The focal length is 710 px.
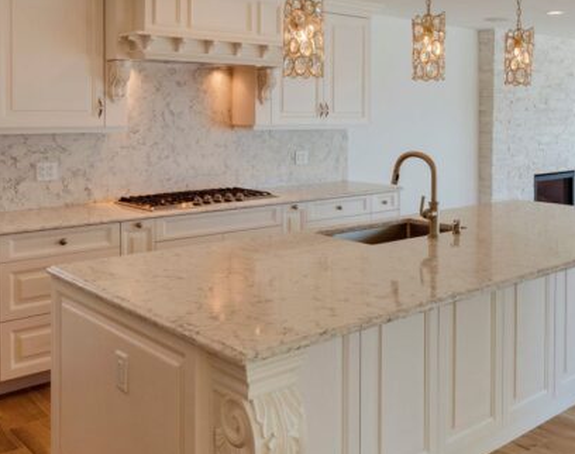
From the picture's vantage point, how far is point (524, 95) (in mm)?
7508

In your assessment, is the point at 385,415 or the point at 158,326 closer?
the point at 158,326

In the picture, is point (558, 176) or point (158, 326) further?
point (558, 176)

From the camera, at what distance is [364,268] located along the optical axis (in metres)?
2.56

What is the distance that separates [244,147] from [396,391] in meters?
3.18

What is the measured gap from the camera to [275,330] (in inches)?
74.6

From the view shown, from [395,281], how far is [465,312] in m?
0.65

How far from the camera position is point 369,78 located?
5.84 m

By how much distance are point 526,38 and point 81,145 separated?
2.83m

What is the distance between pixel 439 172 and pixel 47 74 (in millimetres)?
3916

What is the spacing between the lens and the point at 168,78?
500cm

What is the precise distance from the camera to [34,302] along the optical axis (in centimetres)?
399

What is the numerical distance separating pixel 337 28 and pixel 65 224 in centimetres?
265

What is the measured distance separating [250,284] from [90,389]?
0.66 m

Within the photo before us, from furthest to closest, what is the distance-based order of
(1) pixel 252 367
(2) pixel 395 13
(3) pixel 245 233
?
1. (2) pixel 395 13
2. (3) pixel 245 233
3. (1) pixel 252 367

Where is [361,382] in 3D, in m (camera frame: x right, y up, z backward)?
(0.26, -0.55, -2.50)

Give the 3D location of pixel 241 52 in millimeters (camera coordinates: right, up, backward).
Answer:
(-299, 1167, -4799)

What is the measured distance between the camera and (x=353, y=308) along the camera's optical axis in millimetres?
2070

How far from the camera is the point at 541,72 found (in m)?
7.68

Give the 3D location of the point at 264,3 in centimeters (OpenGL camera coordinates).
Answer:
(-15, 151, -482)

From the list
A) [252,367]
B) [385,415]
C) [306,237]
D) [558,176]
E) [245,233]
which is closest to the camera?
[252,367]

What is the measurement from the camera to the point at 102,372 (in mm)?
2451

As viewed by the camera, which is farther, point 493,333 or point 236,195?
point 236,195
